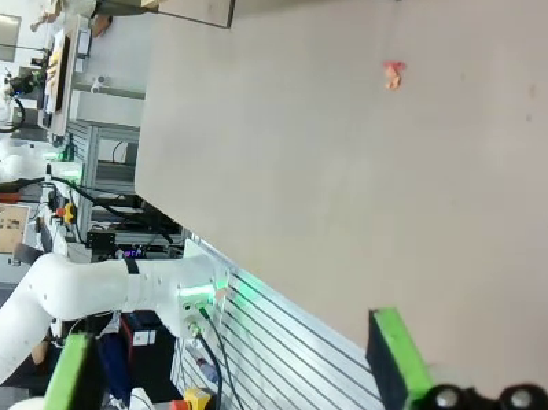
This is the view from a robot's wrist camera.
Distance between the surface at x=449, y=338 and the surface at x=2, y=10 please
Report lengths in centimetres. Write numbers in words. Five hundred seventy-eight centimetres
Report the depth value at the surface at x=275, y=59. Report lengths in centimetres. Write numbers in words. Sixty-nine centimetres
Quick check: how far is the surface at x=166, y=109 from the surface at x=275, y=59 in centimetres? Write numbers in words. Forty-three centimetres
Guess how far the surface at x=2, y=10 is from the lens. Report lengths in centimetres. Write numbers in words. Four hundred sixty-five centimetres
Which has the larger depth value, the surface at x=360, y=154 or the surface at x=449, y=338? The surface at x=360, y=154
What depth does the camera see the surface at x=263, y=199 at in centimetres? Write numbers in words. Seventy-one centimetres
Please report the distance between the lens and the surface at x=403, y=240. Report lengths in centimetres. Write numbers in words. Forty-nine centimetres
